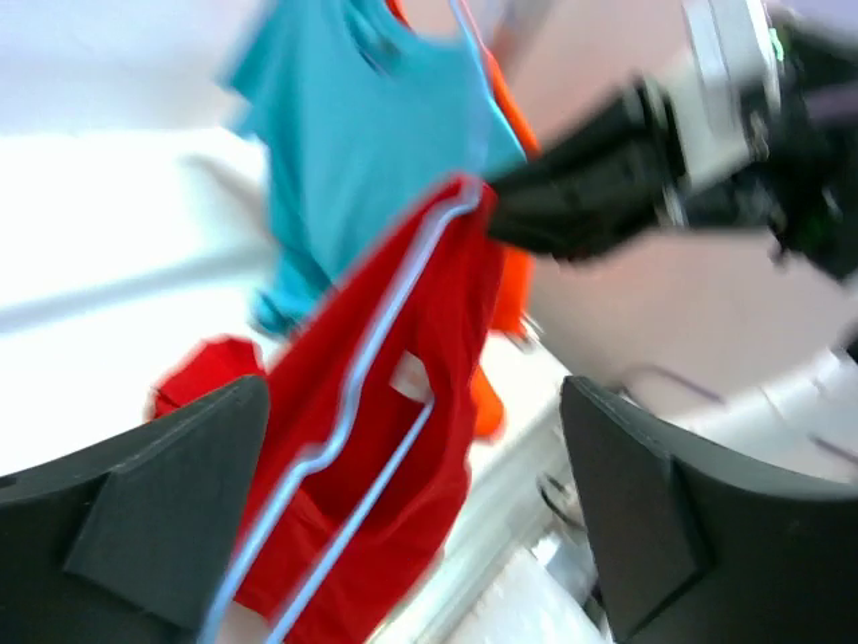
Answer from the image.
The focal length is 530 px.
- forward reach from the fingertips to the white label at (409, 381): 0.09 m
